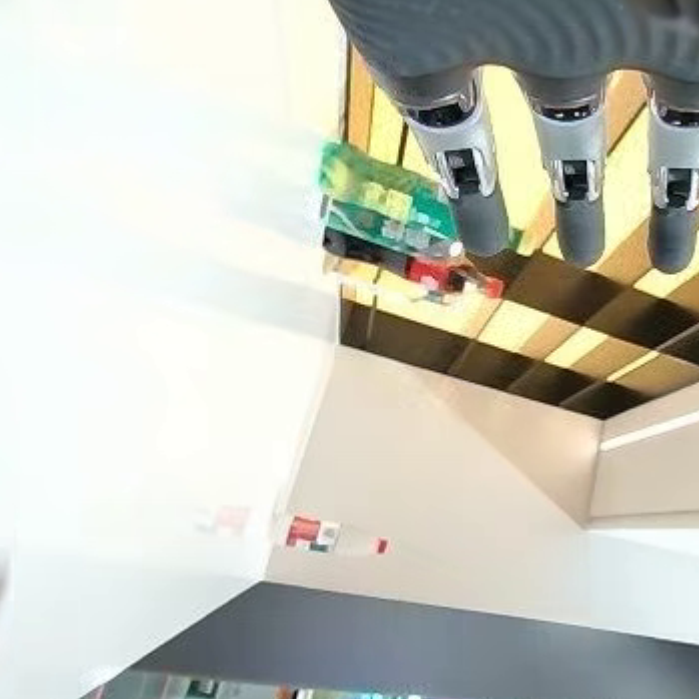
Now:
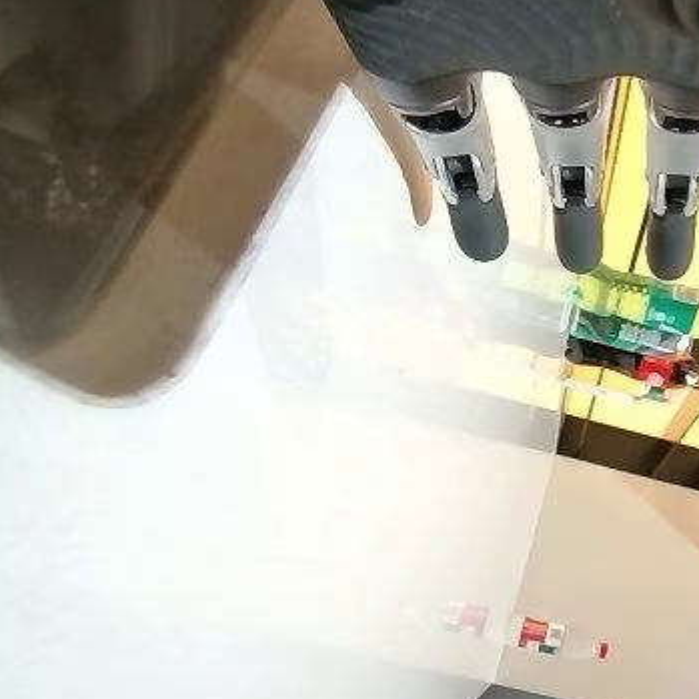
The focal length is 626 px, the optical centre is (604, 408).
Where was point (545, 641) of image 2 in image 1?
[317, 540]
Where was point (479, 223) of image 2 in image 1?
on the gripper
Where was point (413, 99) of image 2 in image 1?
on the gripper
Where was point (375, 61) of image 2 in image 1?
on the gripper
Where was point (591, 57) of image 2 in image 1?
on the gripper
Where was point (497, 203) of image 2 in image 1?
on the gripper
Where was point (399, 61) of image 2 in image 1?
on the gripper
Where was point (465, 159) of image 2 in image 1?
on the gripper
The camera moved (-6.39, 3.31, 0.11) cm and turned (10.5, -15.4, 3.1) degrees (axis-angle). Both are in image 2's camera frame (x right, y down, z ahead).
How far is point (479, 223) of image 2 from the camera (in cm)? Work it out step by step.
In image 1: it moves with the camera, so can't triangulate
Depth by eye ≈ 15.0 cm
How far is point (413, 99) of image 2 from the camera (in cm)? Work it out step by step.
In image 1: it moves with the camera, so can't triangulate
Depth by eye ≈ 10.4 cm
